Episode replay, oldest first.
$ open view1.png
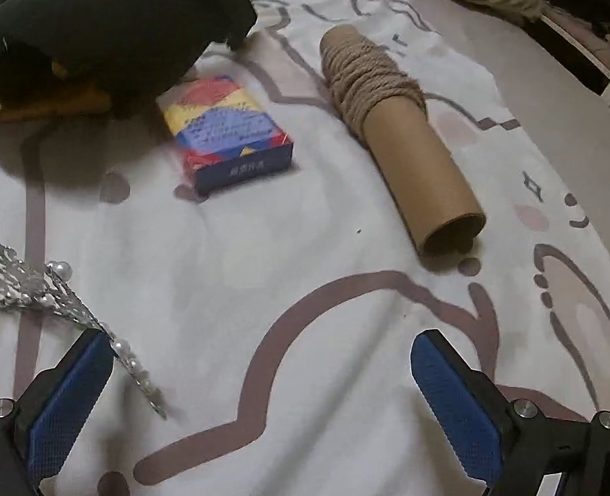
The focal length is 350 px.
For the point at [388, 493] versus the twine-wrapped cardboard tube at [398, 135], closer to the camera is the point at [388, 493].
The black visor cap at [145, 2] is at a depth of 15.4 cm.
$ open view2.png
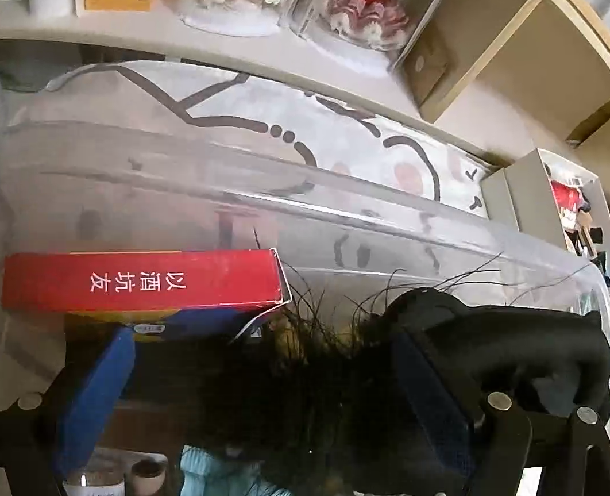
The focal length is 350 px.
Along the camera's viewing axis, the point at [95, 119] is 27.5 cm out.
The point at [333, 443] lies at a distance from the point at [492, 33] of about 42.3 cm.
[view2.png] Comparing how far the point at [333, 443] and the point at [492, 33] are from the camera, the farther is the point at [492, 33].
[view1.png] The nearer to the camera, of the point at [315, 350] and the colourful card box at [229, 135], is the point at [315, 350].
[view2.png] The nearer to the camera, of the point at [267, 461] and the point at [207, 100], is the point at [267, 461].
